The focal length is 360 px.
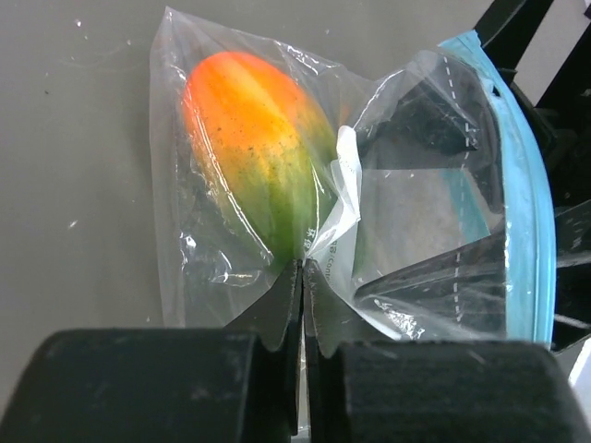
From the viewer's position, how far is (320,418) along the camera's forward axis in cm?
6.1

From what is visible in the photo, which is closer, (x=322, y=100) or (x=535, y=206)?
(x=535, y=206)

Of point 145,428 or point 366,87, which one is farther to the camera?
point 366,87

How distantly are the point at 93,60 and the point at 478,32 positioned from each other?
0.176m

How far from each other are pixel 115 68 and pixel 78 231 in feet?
0.258

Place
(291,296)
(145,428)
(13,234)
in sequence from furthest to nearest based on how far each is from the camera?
(13,234), (291,296), (145,428)

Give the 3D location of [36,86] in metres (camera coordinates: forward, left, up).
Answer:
(0.151, 0.111, 0.057)

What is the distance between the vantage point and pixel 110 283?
154 millimetres

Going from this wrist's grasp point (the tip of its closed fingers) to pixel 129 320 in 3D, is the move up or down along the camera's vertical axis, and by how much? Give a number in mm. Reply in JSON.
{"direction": "down", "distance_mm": 24}

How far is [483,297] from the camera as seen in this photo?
0.117 meters

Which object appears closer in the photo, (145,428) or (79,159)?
(145,428)

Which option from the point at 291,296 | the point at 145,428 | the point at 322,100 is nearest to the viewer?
the point at 145,428

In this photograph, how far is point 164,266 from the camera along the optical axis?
16.6 centimetres

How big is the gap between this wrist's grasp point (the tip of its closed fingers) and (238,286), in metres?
0.035

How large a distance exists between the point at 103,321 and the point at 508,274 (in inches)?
6.07

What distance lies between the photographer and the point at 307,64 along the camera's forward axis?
229 millimetres

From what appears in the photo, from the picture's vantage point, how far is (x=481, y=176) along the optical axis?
0.422 ft

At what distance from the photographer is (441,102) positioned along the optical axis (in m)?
0.150

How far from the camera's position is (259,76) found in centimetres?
15.0

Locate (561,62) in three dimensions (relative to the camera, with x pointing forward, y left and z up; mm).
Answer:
(439, -322, 197)

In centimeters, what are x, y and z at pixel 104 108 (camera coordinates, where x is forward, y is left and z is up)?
(16.3, 8.9, 5.2)

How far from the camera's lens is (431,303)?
0.429 ft

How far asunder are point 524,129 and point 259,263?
11.1 centimetres

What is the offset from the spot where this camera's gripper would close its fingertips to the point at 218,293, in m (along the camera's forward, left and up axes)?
(0.019, 0.039, -0.014)

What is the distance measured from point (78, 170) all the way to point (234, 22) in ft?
0.395

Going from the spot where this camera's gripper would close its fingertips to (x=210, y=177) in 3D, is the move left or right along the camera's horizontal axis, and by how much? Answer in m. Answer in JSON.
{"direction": "left", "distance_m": 0.038}

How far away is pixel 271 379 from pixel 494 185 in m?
0.107
